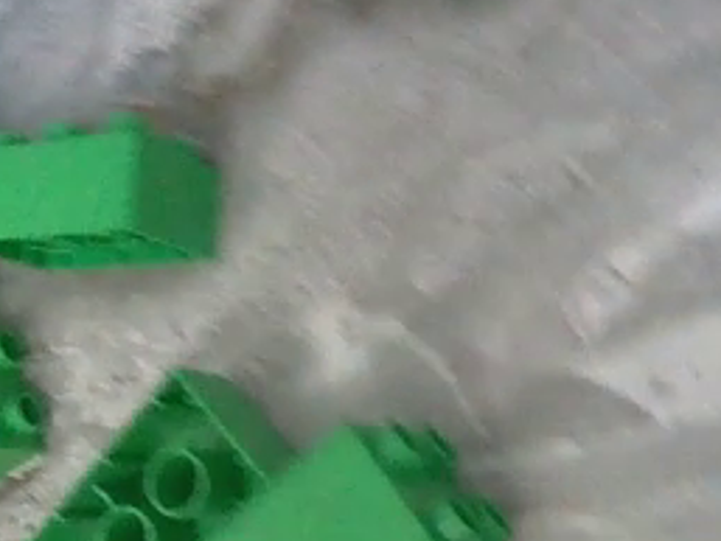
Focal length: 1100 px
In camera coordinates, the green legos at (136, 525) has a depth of 21.0 cm.
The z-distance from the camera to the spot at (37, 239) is 22.0 cm.
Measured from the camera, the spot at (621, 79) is 20.5 cm away.
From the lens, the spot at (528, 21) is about 21.5 cm away.
